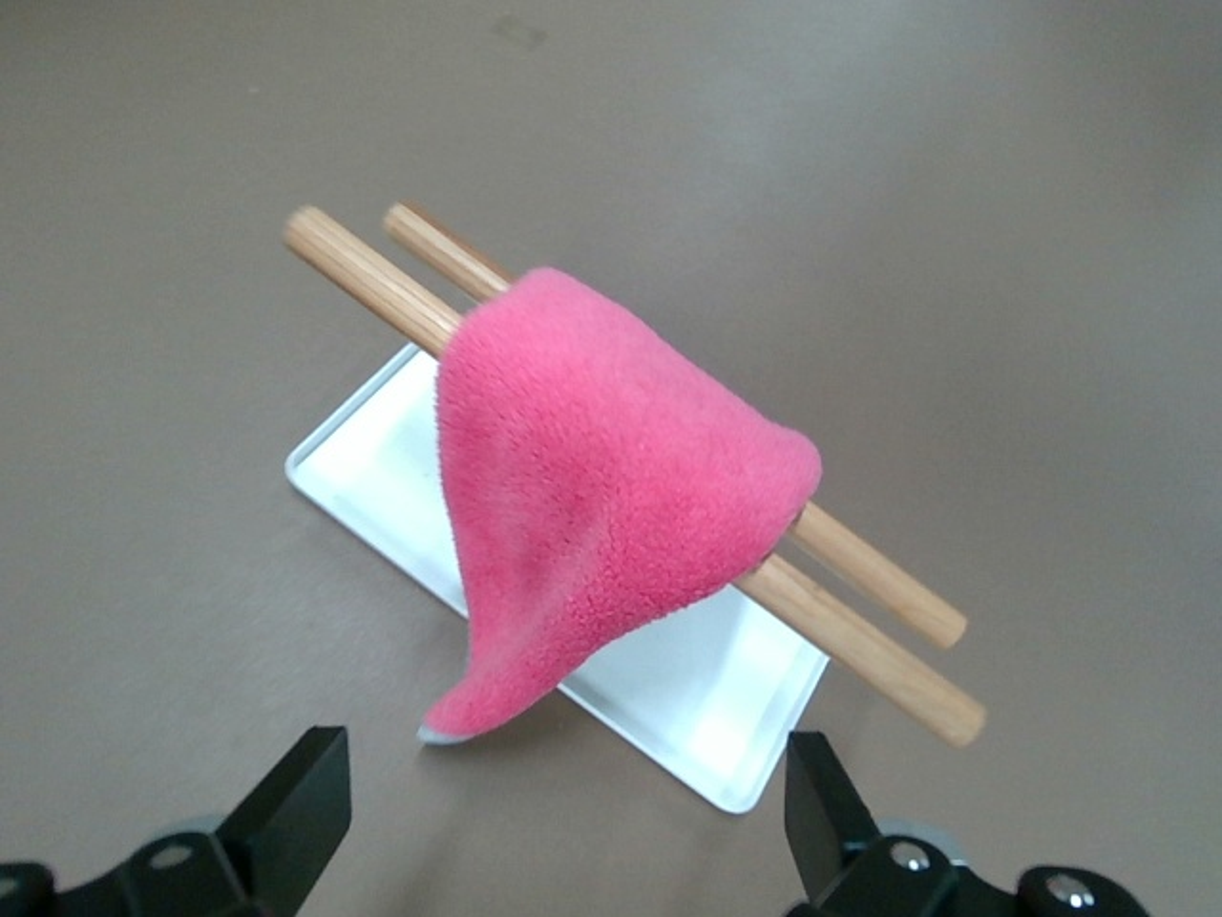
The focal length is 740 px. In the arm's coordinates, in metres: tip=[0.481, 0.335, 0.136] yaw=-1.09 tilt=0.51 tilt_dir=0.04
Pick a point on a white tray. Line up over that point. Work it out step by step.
White tray: at (707, 688)
Spot straight below the gripper: (512, 750)
Offset right in the picture ≈ 0.083 m
Offset up in the picture ≈ 0.023 m
Picture right, in the arm's axes = (cos(yaw), sin(yaw)) = (cos(-1.09), sin(-1.09)) = (0.462, -0.887)
Picture up, in the arm's axes = (-sin(yaw), cos(yaw)) = (0.887, 0.462)
Move = offset right * picture right + offset up * picture up = 0.083 * (0.462, -0.887) + 0.023 * (0.887, 0.462) = (0.059, -0.063) m
Target = tip + move = (0.481, 0.335) + (0.059, -0.063) = (0.540, 0.272) m
Length of the move = sqrt(0.059^2 + (-0.063)^2) = 0.086 m
Lined up before moving (within 0.02 m)? 0.086 >= 0.02, so no
